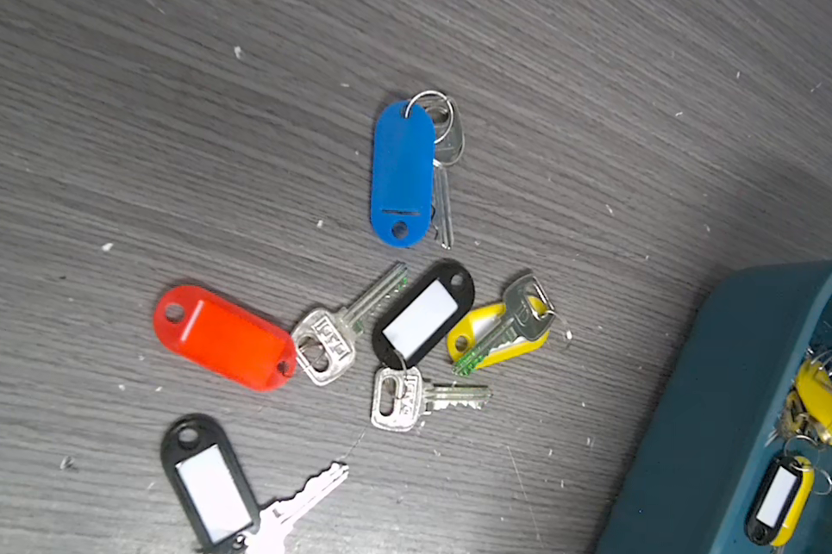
Measured in 3D, the distance from the red tag at (204,326) to the blue tag at (406,139) is 0.094 m.
Along its longest axis, the red tag at (204,326) measures 0.049 m.
The camera sees the red tag at (204,326) at a depth of 0.193 m.
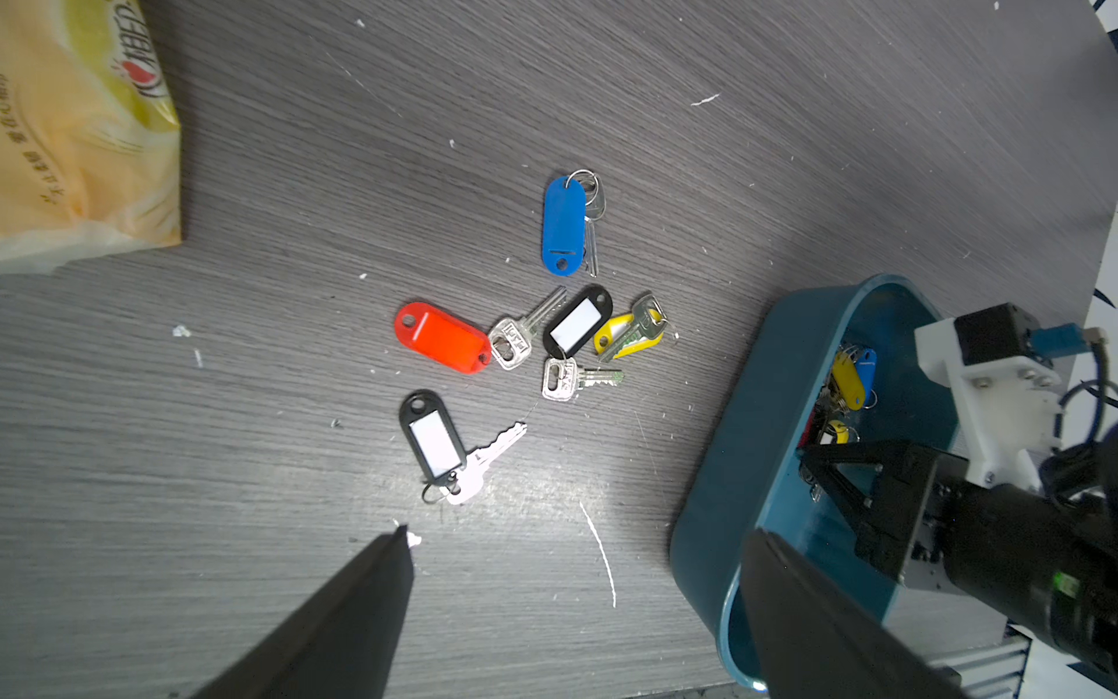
Measured in 3D, the distance from the red tag at (432,333) to the blue tag at (565,202) is 0.094 m.
The camera sees the blue tag at (565,202) at a depth of 0.208 m.
